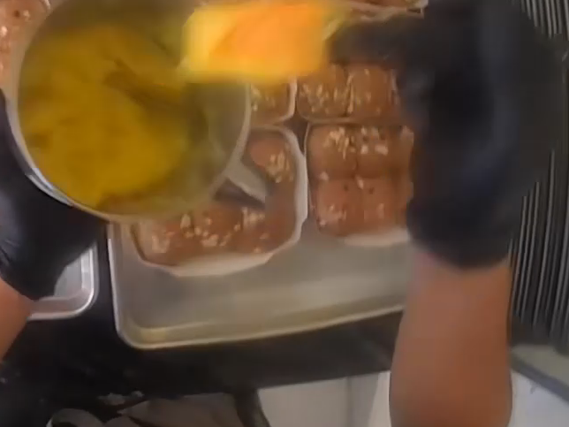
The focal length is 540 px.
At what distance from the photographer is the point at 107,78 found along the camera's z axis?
0.308m

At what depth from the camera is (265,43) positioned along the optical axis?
0.216 metres

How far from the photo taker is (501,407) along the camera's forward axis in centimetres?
36.6

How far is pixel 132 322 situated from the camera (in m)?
0.564

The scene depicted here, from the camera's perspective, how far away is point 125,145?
1.035 feet

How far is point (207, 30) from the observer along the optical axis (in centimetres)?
21.1

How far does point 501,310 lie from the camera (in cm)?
30.8
